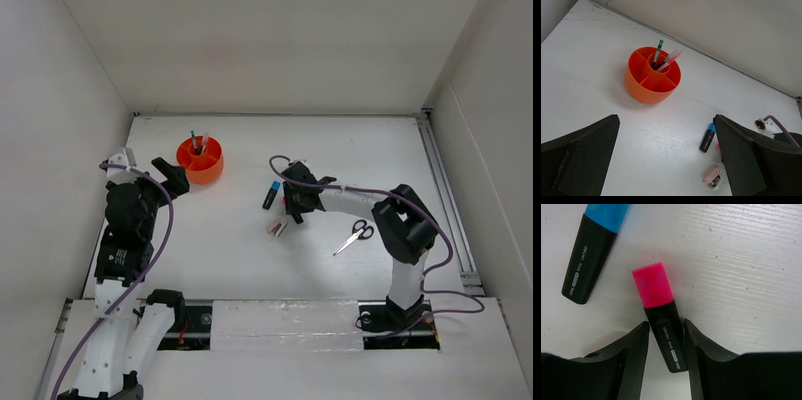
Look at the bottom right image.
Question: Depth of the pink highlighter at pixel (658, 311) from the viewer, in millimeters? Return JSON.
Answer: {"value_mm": 131}

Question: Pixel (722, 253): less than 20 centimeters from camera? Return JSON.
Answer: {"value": true}

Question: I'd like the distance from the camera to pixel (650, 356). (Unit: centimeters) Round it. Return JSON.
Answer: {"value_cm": 17}

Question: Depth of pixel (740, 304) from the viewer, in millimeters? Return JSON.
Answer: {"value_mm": 138}

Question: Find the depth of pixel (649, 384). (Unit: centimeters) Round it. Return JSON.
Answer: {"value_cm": 18}

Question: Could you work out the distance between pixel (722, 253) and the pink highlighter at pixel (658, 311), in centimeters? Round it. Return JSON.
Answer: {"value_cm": 7}

